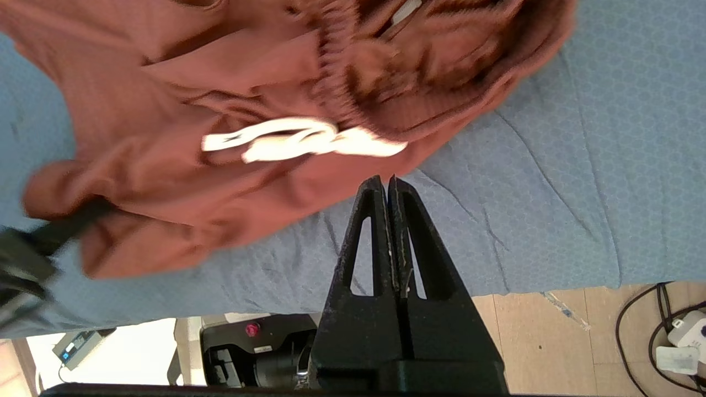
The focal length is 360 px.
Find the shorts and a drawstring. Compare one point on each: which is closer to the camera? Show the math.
Shorts: at (166, 166), depth ~ 29.8 cm
Drawstring: at (303, 140), depth ~ 26.0 cm
Comparison: 26.0 < 29.8
Closer to the camera: drawstring
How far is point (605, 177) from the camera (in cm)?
26.0
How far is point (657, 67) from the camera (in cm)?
23.0
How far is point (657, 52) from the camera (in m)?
0.228
